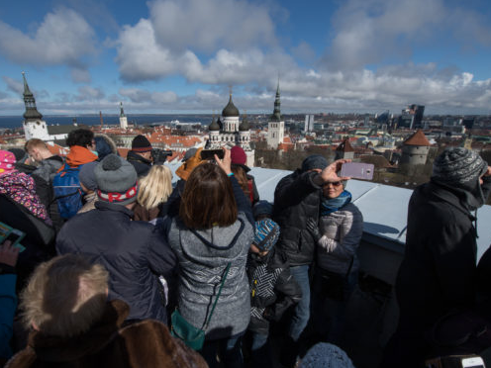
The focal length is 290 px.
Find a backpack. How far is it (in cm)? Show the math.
Pixel: (67, 191)
Opposite edges: (66, 163), (67, 219)
Size in the image = sqrt((67 - 66)**2 + (219 - 163)**2) = 56 px
True size ~ 43.1 cm
Distance = focal length * true size / size in the image = 290 * 43.1 / 56 = 223.2 cm
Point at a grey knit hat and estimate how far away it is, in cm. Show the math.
Pixel: (458, 167)
Opposite edges: (433, 168), (487, 166)
Size in the image = sqrt((487 - 433)**2 + (168 - 166)**2) = 54 px
True size ~ 25.2 cm
Distance = focal length * true size / size in the image = 290 * 25.2 / 54 = 135.3 cm
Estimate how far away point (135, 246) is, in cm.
137.4
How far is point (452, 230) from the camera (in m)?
1.318
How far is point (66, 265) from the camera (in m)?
0.989
